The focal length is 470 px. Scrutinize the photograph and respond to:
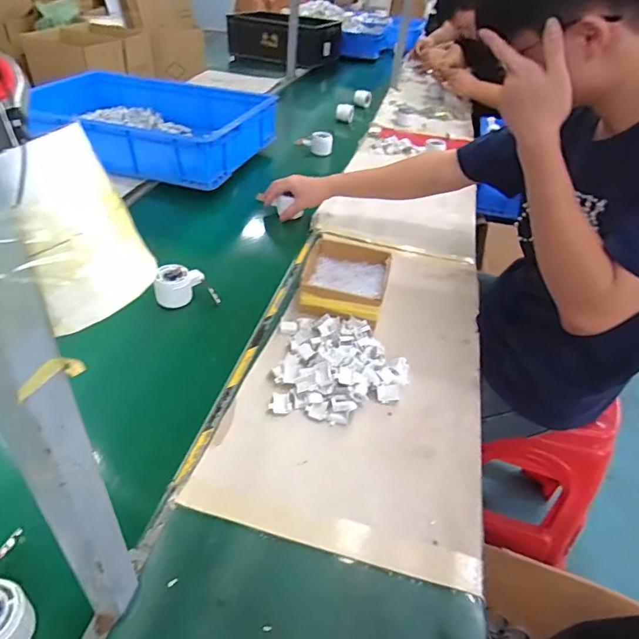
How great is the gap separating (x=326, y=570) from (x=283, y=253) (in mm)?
752

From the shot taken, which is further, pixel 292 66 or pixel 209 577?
pixel 292 66

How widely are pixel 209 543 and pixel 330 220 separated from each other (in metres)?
0.764

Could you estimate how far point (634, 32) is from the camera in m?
0.609

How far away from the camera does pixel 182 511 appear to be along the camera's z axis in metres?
0.505

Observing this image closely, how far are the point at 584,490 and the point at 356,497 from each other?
27.86 inches

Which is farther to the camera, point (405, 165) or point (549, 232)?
point (405, 165)

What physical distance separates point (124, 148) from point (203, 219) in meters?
0.238

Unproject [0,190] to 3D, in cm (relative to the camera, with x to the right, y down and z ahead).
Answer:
(-13.2, -5.3, 19.5)

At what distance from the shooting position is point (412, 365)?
0.725m

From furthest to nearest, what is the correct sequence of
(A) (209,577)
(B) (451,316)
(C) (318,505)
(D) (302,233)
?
(D) (302,233) → (B) (451,316) → (C) (318,505) → (A) (209,577)

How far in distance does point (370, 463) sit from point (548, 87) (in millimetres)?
536

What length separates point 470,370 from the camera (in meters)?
0.718

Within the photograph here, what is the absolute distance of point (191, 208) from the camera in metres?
1.144

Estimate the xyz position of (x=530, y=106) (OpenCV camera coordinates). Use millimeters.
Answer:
(287, -290, 641)

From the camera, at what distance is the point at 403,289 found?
88.8cm

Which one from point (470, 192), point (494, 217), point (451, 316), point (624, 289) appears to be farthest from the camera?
point (494, 217)

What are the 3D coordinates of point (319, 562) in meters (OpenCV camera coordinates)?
(0.000, 0.246, 0.478)

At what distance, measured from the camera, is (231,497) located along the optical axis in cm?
52.4

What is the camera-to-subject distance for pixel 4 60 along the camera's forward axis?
0.827 feet

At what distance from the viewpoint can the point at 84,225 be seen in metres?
0.243

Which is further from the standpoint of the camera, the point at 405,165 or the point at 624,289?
the point at 405,165

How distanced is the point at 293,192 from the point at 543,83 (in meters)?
0.565
